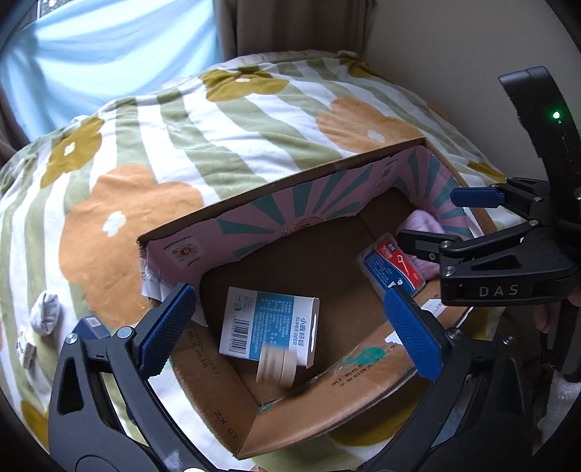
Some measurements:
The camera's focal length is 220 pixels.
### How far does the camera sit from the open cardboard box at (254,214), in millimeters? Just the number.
184

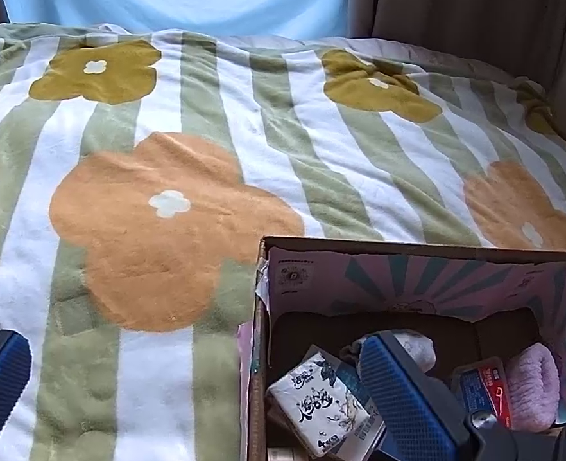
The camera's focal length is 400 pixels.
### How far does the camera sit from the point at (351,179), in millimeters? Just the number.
507

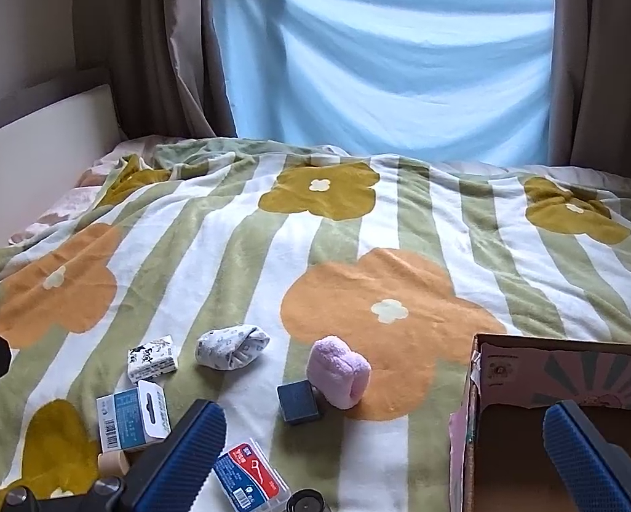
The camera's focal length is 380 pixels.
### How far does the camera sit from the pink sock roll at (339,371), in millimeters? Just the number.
326

